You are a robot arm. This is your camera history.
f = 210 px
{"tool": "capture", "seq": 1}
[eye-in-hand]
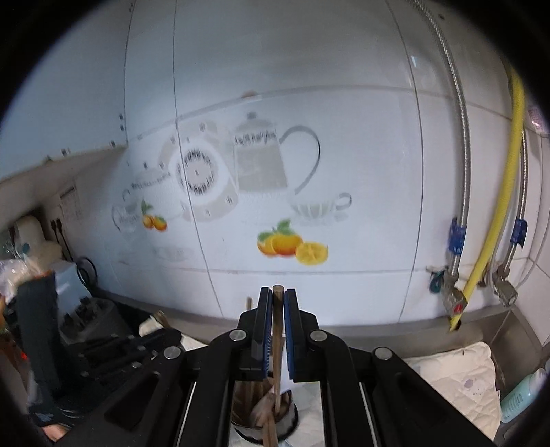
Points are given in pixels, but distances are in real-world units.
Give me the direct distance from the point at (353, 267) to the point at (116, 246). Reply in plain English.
The straight-line distance between the point at (353, 267) and the point at (116, 246) is 49.8 cm.

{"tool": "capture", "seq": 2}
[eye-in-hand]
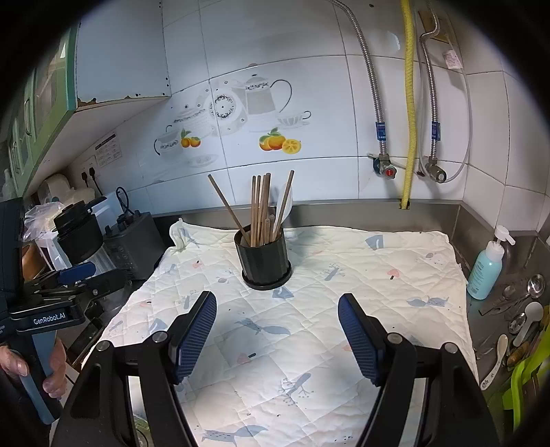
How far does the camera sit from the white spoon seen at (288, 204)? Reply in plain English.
The white spoon seen at (288, 204) lies at roughly 42.2 cm from the camera.

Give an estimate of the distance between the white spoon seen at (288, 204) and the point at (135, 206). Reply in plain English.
The estimated distance from the point at (135, 206) to the white spoon seen at (288, 204) is 61.3 cm.

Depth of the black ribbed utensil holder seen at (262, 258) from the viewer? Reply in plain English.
The estimated depth of the black ribbed utensil holder seen at (262, 258) from the camera is 40.5 cm.

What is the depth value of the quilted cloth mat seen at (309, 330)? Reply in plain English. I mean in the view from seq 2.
The picture puts the quilted cloth mat seen at (309, 330) at a depth of 34.0 cm.

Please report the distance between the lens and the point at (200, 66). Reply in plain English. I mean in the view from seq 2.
The depth of the point at (200, 66) is 38.0 cm.

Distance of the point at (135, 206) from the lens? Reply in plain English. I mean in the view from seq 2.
The point at (135, 206) has a depth from the camera of 67.0 cm.

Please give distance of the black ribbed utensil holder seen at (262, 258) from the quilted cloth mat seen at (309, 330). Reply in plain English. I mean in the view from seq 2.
The distance separating the black ribbed utensil holder seen at (262, 258) and the quilted cloth mat seen at (309, 330) is roughly 16.1 cm.

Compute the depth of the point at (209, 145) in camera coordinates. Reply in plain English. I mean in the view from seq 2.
In camera coordinates, the point at (209, 145) has a depth of 50.1 cm.

